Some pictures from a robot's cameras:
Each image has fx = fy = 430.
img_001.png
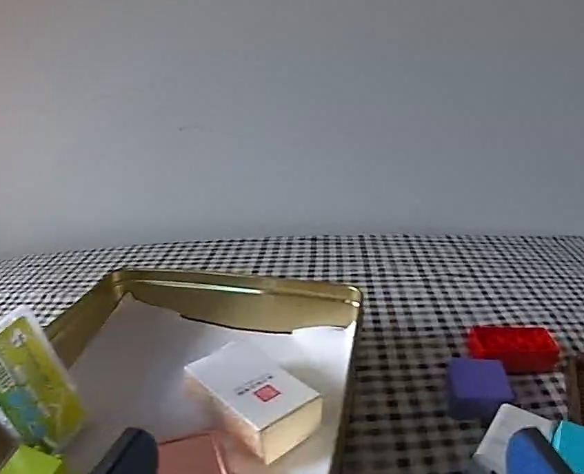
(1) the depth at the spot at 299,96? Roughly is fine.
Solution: Approximately 463 mm.
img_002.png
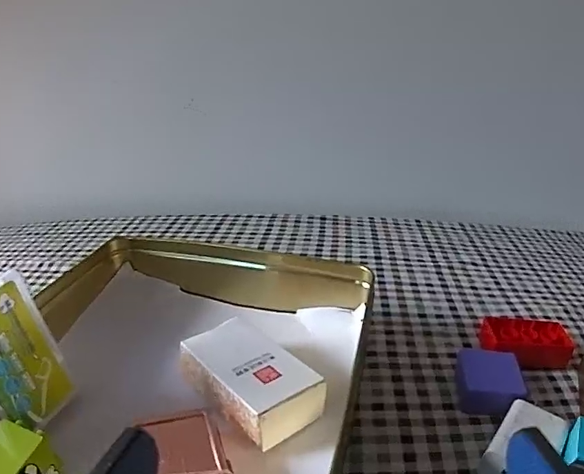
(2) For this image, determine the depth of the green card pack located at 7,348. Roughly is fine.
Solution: Approximately 168 mm.
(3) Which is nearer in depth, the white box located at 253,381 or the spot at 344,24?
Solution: The white box located at 253,381.
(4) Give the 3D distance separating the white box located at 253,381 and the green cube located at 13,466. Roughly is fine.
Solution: Approximately 120 mm.
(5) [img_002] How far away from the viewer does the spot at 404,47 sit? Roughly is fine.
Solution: Approximately 423 mm.
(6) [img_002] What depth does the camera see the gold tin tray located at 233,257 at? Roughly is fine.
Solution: Approximately 285 mm.
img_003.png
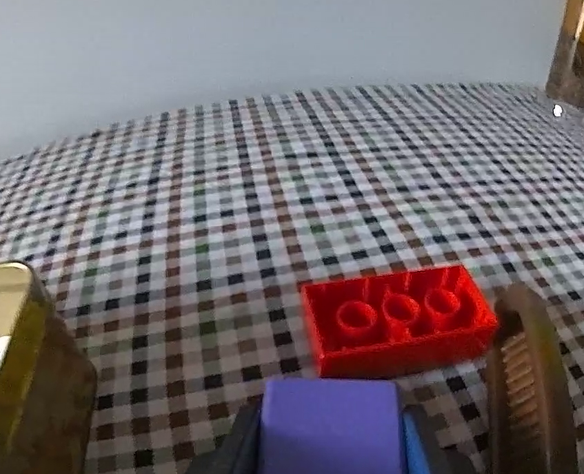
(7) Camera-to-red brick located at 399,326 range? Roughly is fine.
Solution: Approximately 132 mm.
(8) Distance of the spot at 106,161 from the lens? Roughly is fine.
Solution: Approximately 269 mm.
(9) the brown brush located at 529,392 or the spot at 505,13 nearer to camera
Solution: The brown brush located at 529,392.
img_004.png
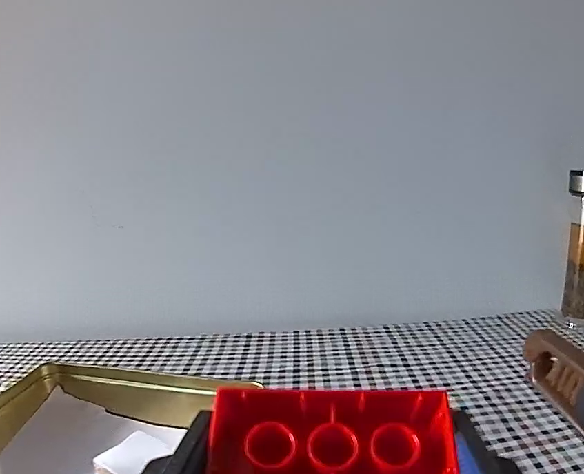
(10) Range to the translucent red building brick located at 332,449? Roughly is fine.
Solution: Approximately 94 mm.
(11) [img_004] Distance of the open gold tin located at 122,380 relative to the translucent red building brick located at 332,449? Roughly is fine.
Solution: Approximately 243 mm.
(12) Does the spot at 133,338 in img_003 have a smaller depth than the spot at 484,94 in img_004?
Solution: Yes.
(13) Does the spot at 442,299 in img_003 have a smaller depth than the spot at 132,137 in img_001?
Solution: Yes.
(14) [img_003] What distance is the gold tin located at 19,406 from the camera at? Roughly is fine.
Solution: Approximately 87 mm.
